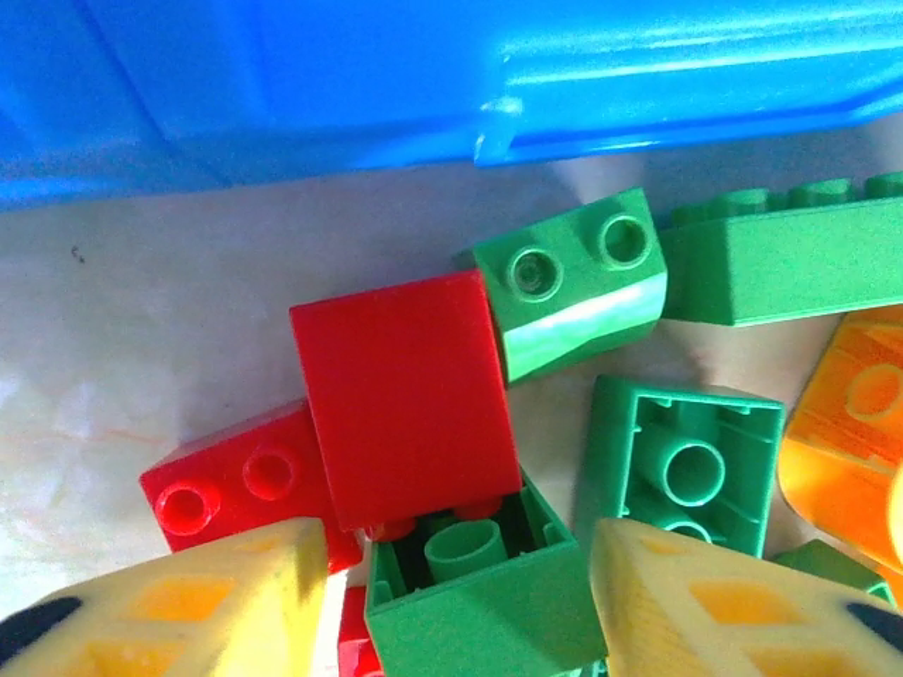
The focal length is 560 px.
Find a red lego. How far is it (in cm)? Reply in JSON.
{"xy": [400, 360], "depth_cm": 9.0}
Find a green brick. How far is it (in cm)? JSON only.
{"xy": [756, 254], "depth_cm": 9.5}
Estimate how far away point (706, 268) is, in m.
0.10
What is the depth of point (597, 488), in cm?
11.6
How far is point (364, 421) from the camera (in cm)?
9.0
